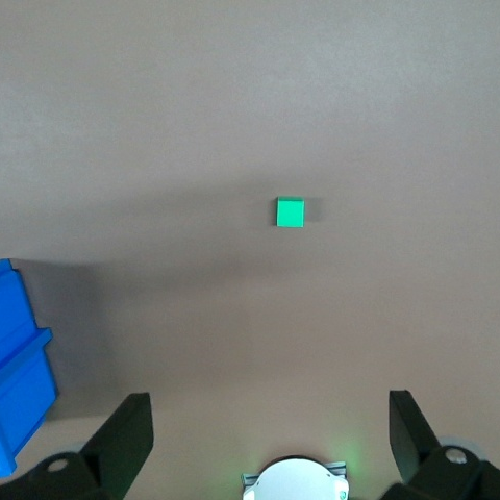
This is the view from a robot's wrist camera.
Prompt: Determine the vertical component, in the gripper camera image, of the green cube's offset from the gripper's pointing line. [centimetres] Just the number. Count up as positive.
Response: +7.4

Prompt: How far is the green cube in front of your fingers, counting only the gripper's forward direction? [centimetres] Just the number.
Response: 38.4

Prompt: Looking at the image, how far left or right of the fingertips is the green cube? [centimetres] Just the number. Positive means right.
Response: +0.3

